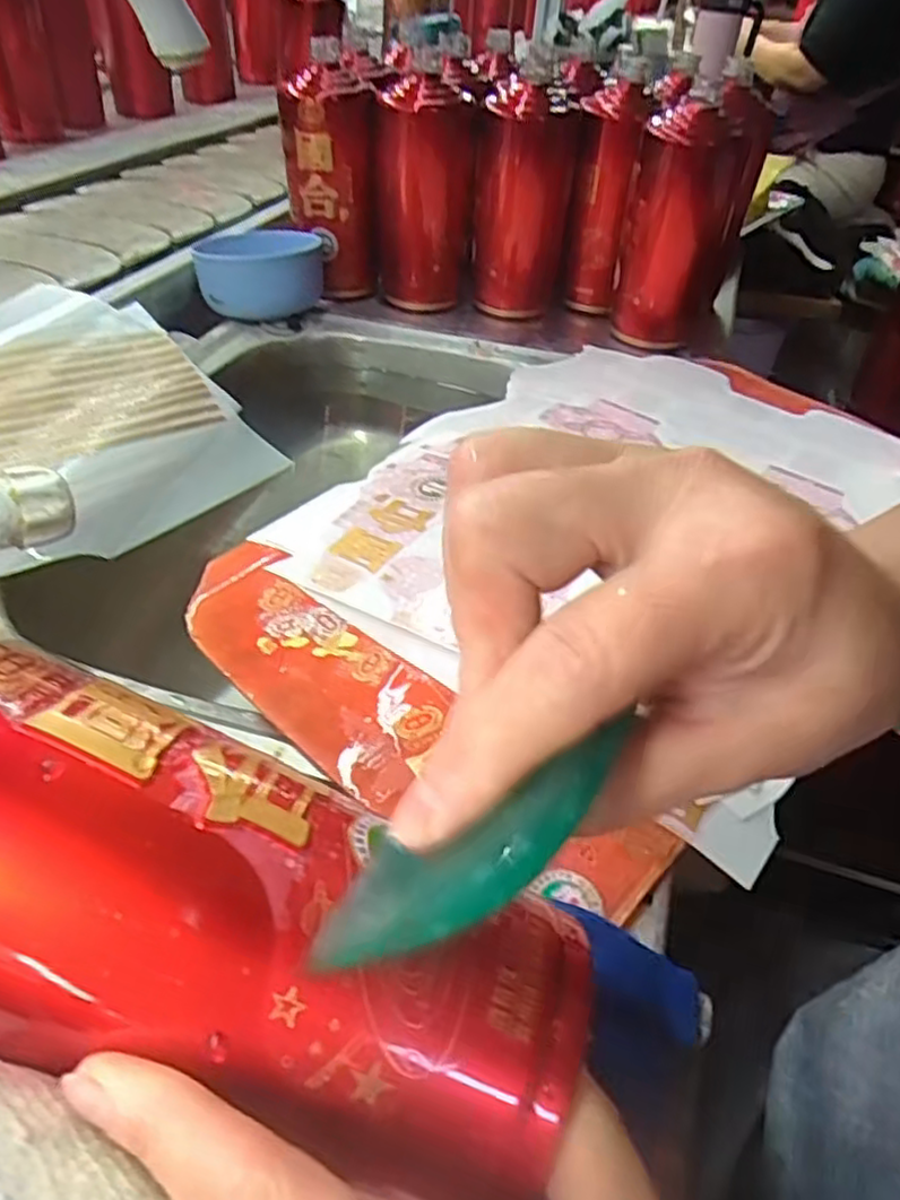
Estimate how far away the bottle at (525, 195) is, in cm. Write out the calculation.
Endpoints: (526, 77), (506, 320)
Real size ≈ 21.9 cm
Apparent size = √((526 − 506)² + (320 − 77)²) = 244 px
Focal length ≈ 760 px
Depth = focal length × real size / apparent size = 760 × 21.9 / 244 = 68.2 cm
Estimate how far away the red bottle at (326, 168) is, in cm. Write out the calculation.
Endpoints: (326, 66), (330, 299)
Real size ≈ 20.5 cm
Apparent size = √((330 − 326)² + (299 − 66)²) = 233 px
Depth = focal length × real size / apparent size = 760 × 20.5 / 233 = 66.9 cm
